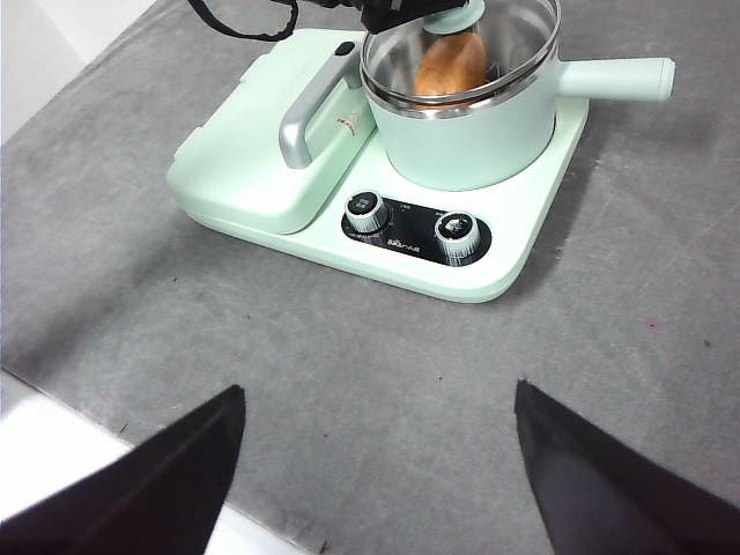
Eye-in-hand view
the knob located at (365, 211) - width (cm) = 3
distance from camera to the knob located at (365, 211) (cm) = 43
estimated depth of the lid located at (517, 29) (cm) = 43
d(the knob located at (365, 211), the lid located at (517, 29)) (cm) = 19
